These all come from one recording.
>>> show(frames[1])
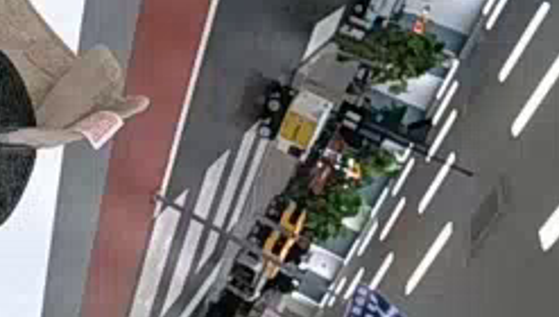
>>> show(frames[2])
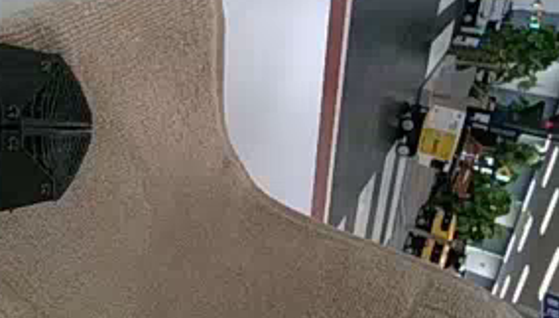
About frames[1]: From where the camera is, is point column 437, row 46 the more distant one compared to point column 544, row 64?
yes
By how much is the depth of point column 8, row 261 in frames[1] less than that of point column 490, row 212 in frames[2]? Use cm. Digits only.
953
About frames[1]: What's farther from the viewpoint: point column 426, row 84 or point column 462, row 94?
point column 426, row 84
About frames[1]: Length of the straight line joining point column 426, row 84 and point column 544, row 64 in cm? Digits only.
772
